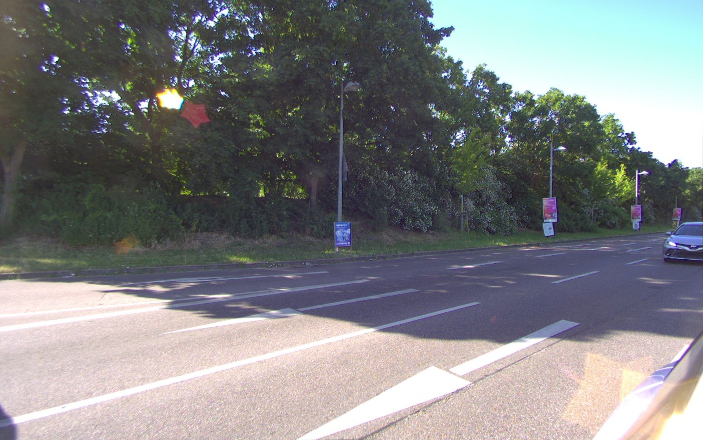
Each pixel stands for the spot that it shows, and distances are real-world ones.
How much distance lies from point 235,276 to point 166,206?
5.79 meters

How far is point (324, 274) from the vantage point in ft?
31.3

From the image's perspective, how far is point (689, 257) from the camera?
12.5m

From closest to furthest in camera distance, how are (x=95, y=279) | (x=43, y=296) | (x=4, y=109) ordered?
(x=43, y=296) → (x=95, y=279) → (x=4, y=109)

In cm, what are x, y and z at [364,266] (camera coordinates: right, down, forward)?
(56, 150, 1120)

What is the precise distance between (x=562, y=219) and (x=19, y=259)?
110ft

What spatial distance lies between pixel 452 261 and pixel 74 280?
10722mm

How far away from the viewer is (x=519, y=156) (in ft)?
102

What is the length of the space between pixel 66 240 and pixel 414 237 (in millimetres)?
14501

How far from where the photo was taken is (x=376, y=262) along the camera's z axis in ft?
40.2

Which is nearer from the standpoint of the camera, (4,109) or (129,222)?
(4,109)

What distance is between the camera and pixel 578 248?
17.9 metres

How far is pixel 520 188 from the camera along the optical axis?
3407 centimetres

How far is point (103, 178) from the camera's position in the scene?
13.9 m

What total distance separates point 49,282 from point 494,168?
25.2 metres

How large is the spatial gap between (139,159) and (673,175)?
2355 inches

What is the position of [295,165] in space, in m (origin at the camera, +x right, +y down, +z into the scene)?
(-2.16, -2.03, 15.31)

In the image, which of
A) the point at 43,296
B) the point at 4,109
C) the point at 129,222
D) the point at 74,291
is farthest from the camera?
the point at 129,222

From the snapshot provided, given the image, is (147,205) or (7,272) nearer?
(7,272)

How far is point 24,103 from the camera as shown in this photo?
9.80 meters

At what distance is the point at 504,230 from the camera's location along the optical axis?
943 inches

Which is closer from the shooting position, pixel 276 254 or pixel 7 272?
pixel 7 272

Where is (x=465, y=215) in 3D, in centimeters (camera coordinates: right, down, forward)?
(765, -4, 2347)
